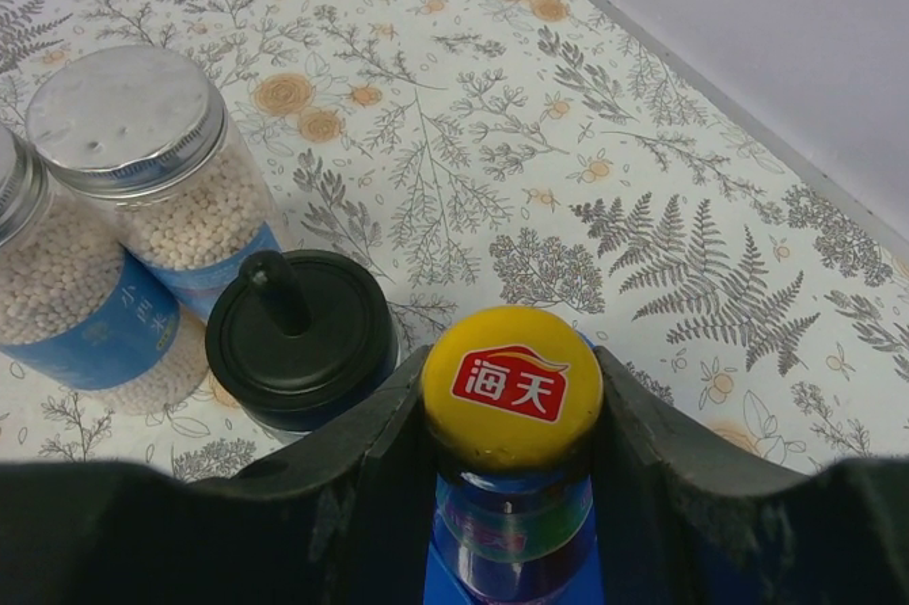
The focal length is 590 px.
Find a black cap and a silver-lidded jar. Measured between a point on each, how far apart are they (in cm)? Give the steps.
Black cap: at (301, 333), depth ≈ 19.6 cm
Silver-lidded jar: at (133, 133), depth ≈ 18.4 cm
Gap in the image plane ≈ 8.1 cm
Depth gap = 19.6 - 18.4 = 1.2 cm
Total distance = sqrt(gap in the image plane^2 + depth gap^2) = sqrt(8.1^2 + 1.2^2) = 8.2 cm
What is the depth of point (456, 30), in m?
0.437
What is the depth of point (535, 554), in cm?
12.3
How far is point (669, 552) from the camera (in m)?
0.063
